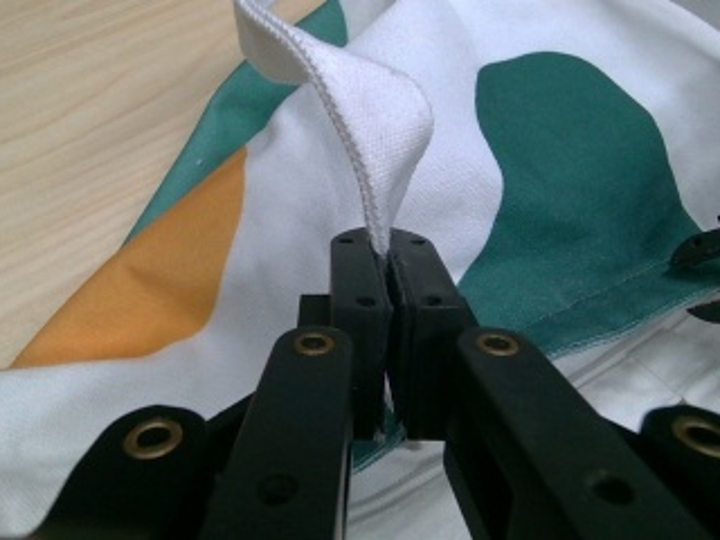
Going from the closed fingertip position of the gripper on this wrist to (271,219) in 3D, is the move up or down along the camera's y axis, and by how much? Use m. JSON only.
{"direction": "up", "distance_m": 0.021}

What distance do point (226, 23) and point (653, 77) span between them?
21.8 cm

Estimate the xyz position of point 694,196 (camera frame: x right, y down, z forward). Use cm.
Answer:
(14.4, -3.2, 21.5)

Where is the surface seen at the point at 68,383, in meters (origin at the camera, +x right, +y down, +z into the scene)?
(-0.104, 0.041, 0.170)

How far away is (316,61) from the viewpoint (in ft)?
0.33

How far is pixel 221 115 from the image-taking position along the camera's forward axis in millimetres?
214

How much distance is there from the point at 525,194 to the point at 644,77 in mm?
100

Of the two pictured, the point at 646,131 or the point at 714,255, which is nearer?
the point at 714,255

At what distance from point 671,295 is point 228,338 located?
6.48 inches

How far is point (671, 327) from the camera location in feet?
0.70

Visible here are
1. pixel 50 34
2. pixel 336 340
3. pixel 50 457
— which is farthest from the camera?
pixel 50 34

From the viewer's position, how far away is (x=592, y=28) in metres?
0.23

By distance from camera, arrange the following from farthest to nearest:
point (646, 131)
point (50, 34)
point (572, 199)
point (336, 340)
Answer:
point (50, 34) → point (646, 131) → point (572, 199) → point (336, 340)

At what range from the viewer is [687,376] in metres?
0.20

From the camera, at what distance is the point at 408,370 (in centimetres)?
8.6

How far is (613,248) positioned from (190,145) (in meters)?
0.18

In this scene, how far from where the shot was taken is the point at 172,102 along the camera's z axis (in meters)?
0.24

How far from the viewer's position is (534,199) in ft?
0.60

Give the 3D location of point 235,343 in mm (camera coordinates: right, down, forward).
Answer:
(-48, 28, 184)

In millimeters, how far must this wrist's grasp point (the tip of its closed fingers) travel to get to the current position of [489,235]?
78

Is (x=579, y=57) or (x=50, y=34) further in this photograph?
(x=50, y=34)

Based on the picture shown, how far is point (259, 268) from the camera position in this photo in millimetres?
183

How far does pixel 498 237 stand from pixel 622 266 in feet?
0.18

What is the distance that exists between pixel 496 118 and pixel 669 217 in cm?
8.5

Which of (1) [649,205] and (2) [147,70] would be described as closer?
(1) [649,205]

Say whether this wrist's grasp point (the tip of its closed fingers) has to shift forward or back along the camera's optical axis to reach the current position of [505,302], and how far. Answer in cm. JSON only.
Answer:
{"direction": "forward", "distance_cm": 6.1}

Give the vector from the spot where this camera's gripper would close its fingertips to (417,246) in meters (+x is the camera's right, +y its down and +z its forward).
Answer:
(0.007, -0.007, 0.001)
